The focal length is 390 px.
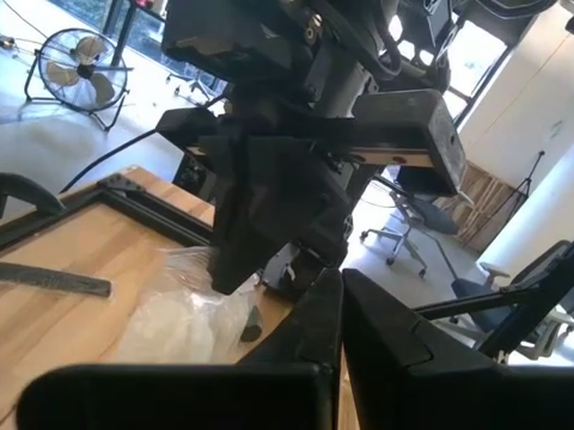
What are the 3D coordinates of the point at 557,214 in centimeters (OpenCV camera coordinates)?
(287.2, -0.7, 390.2)

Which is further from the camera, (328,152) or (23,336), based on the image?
(23,336)

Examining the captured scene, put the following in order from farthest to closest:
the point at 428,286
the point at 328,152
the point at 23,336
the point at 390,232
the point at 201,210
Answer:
the point at 390,232 → the point at 428,286 → the point at 201,210 → the point at 23,336 → the point at 328,152

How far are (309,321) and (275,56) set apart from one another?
0.133 meters

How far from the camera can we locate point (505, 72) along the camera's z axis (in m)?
4.236

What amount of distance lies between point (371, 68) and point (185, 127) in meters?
0.114

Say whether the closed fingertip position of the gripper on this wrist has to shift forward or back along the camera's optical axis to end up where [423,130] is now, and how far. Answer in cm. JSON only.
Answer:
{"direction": "forward", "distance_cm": 2.8}

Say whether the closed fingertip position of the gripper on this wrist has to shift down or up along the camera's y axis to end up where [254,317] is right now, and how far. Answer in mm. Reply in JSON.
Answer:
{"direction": "down", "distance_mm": 120}

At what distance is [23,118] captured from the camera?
2.666 m

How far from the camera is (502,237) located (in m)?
4.387

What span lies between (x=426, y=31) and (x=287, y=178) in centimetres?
26.6

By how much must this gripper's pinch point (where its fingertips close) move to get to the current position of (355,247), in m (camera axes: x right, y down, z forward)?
(0.588, 0.267, 3.249)

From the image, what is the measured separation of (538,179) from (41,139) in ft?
15.998

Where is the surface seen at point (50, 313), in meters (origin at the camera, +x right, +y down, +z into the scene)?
(-0.259, 0.109, 0.438)

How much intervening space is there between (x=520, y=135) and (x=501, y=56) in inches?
36.50

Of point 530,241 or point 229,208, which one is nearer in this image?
point 229,208

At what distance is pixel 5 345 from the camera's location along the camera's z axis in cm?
38.5

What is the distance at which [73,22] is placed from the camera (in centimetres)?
428.9

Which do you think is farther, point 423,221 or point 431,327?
point 423,221

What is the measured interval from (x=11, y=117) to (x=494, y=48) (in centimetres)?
463.6

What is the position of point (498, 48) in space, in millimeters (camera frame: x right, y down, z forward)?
(2398, -1896, 4240)

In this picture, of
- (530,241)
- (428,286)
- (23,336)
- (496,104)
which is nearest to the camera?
(23,336)

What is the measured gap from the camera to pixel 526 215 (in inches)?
166.99

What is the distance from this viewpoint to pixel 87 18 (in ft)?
14.088

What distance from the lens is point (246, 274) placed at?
0.192 metres

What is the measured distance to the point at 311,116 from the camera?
0.189m

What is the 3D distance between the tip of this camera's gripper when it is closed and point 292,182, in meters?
0.090
